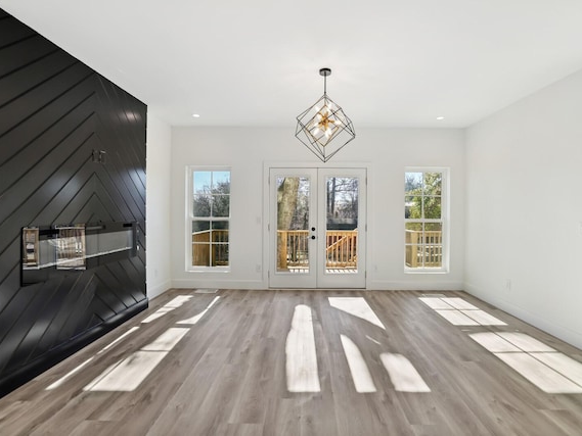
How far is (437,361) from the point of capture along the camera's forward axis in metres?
2.80

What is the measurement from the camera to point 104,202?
3.63m

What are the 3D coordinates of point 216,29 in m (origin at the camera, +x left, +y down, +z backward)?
(0.58, -1.48, -2.59)

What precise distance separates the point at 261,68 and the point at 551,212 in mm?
3439

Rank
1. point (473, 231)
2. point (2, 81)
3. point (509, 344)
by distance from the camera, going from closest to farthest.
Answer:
point (2, 81), point (509, 344), point (473, 231)

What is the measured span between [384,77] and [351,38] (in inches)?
34.0

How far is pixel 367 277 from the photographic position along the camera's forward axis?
5418 millimetres

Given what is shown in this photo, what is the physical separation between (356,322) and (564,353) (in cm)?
199

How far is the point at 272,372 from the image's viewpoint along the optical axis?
266 cm

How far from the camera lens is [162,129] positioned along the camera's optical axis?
17.1 feet

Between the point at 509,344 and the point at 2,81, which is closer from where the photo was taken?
the point at 2,81

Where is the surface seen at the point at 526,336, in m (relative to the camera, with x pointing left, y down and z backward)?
(-2.50, 1.26, -3.36)

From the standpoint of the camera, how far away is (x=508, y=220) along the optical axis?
13.7ft

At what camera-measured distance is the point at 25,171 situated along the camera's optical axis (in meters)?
2.62

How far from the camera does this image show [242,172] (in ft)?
18.0

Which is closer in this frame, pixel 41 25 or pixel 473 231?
pixel 41 25

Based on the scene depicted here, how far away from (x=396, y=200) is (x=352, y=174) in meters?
0.86

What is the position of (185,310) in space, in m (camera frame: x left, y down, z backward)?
(1.36, 1.21, -4.31)

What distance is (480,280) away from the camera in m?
4.85

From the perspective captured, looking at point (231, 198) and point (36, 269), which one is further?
point (231, 198)

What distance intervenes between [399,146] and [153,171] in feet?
12.8

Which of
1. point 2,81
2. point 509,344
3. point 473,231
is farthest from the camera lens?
point 473,231

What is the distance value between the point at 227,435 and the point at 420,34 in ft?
10.3
